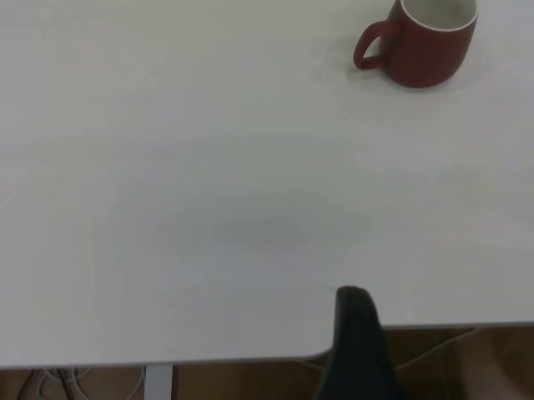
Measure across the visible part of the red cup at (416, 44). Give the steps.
True span ≈ 11.1 cm
Edge pixels: (357, 44), (470, 44)
Span in the image = 470 − 357 = 113 px
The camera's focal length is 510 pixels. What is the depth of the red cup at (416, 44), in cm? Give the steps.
Distance from the camera = focal length × true span / span in the image = 510 × 11.1 / 113 = 50.1 cm
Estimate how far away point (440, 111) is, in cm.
56.2
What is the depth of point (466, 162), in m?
0.535
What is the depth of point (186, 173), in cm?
52.5
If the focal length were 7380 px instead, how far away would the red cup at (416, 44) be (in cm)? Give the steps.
Distance from the camera = focal length × true span / span in the image = 7380 × 11.1 / 113 = 724.9 cm
